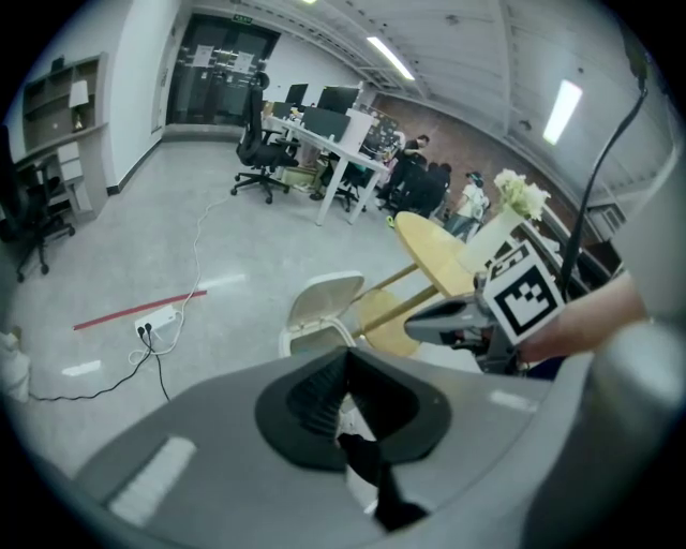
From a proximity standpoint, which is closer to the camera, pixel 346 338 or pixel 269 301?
pixel 346 338

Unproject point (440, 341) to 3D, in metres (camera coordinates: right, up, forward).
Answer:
(0.124, -0.094, 0.178)

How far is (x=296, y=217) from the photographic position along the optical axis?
4.963 ft

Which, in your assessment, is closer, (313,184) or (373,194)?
(313,184)

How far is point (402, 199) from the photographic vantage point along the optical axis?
2.40 meters

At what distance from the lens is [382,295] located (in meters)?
0.87

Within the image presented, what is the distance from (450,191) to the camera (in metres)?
2.80

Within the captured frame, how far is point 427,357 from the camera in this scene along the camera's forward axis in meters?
1.02

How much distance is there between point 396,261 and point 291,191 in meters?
1.51

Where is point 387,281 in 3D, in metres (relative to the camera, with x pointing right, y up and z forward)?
(0.238, -0.072, 0.839)

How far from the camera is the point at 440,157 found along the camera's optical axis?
2755 millimetres

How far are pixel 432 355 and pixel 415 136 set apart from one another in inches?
168.69

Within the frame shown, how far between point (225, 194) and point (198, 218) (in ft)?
1.47

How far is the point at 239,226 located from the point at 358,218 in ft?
4.85

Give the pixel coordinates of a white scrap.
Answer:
[348, 415]

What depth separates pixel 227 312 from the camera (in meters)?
0.70

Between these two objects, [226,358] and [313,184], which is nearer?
[226,358]

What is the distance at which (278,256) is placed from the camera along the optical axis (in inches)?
42.90
